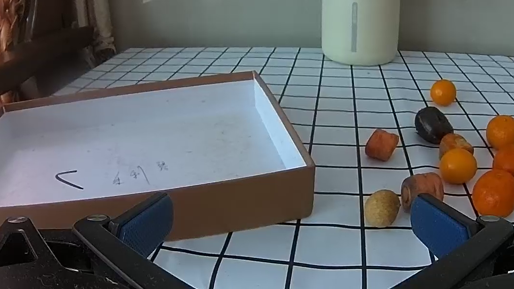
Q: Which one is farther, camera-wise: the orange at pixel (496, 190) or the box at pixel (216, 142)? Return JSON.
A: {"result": "box"}
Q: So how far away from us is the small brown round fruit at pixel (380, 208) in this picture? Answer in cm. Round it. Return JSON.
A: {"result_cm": 24}
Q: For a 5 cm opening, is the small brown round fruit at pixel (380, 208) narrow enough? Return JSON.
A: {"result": true}
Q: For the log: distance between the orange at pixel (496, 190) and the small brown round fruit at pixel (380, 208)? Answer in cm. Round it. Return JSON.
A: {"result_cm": 9}
